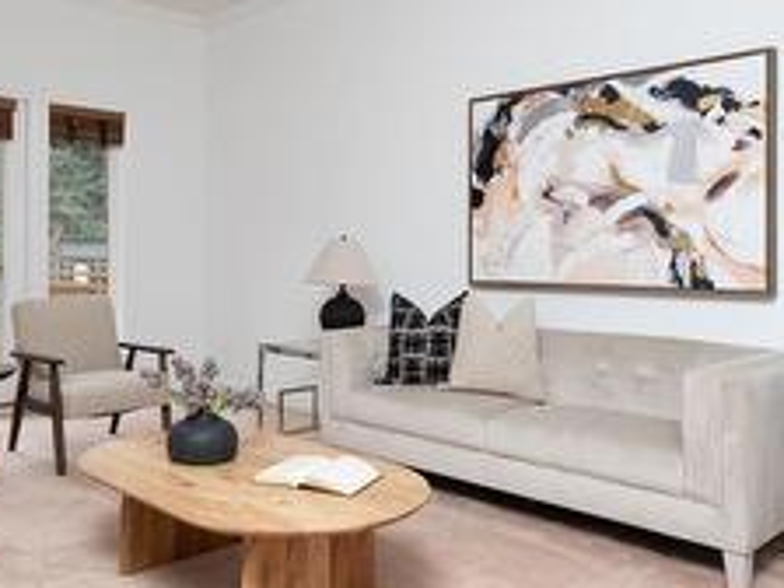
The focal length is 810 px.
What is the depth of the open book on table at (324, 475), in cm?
261.2
